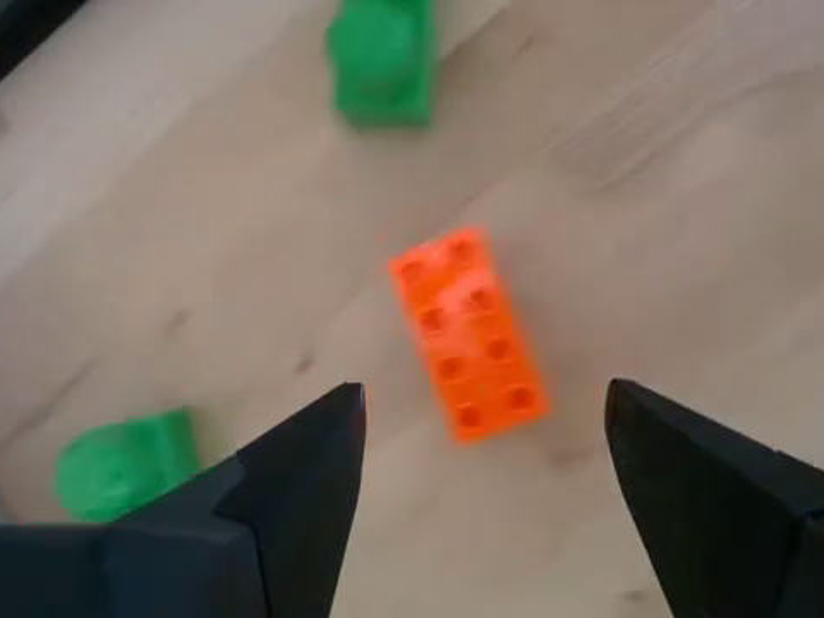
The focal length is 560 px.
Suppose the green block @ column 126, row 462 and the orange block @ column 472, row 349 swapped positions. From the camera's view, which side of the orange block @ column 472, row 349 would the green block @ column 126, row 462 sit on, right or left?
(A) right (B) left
A
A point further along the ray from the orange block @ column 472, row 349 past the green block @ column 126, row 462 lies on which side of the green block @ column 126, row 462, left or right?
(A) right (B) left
B
